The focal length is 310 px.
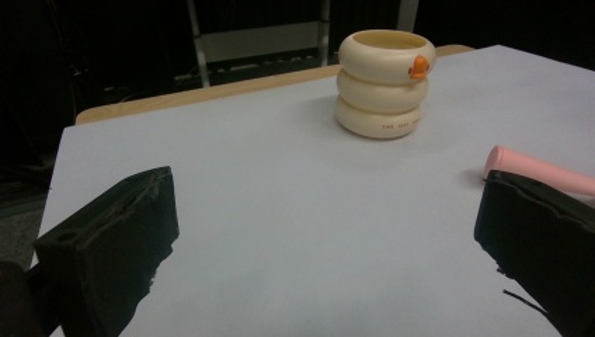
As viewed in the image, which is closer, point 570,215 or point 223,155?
point 570,215

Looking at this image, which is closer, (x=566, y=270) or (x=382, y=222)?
(x=566, y=270)

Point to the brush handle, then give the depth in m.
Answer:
(536, 170), 0.259 m

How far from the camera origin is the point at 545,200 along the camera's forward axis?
69 mm

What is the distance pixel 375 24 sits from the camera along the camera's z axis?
2.25 m

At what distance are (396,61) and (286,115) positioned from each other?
155mm

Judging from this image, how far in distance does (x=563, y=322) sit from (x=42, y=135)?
1608mm

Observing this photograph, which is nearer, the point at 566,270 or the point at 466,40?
the point at 566,270

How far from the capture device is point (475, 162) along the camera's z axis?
317 millimetres

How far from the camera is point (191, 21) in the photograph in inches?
58.77

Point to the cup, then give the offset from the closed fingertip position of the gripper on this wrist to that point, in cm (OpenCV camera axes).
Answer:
[385,83], offset (7.8, -8.8, 19.4)

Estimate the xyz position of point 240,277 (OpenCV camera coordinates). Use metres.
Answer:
(-0.040, 0.076, 0.212)

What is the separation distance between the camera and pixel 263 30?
170.7 centimetres

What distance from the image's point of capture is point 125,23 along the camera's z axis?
1462 mm

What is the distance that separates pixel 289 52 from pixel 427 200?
1.94m

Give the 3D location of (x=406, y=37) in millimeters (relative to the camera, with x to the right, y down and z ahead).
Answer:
(124, -151, 347)

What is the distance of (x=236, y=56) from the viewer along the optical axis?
1.74 metres

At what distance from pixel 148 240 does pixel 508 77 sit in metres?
0.60

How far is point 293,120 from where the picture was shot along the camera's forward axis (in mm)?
388
